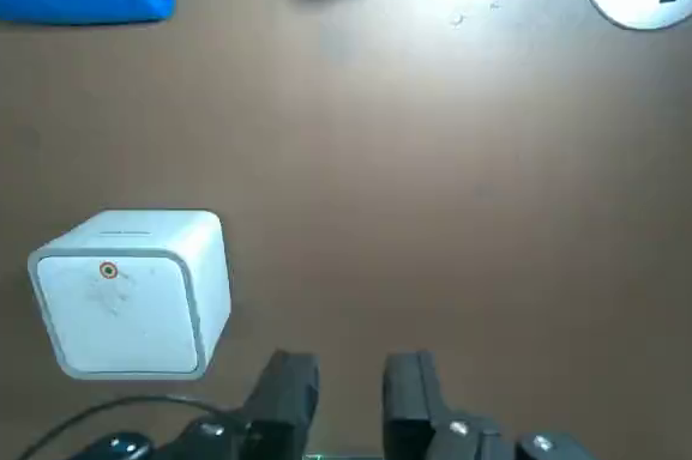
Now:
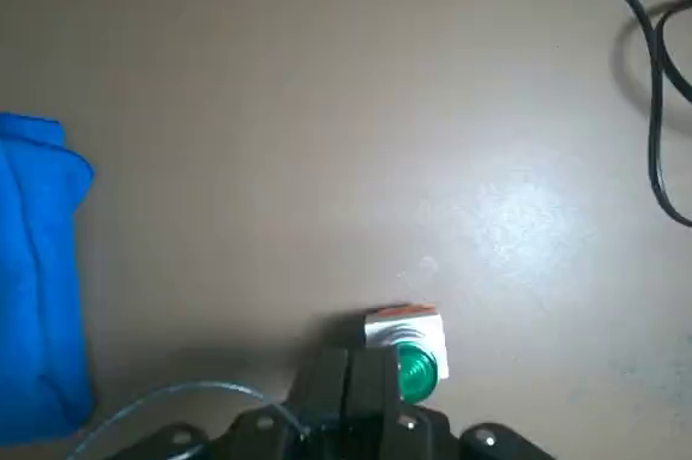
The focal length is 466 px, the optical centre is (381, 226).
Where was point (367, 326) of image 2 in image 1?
out of view
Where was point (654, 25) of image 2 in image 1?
out of view
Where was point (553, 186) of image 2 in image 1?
out of view
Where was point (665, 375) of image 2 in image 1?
[515, 11]
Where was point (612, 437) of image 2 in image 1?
[480, 48]
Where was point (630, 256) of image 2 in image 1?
out of view
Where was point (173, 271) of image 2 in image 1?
out of view
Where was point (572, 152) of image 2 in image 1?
out of view
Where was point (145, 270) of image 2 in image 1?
out of view
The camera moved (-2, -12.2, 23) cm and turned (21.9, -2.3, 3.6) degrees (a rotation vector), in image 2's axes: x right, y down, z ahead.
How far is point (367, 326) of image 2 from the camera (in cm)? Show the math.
In image 1: out of view, so can't triangulate
Depth by eye ≈ 21.8 cm
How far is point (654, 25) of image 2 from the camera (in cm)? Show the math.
In image 1: out of view, so can't triangulate
Depth by eye ≈ 26.0 cm
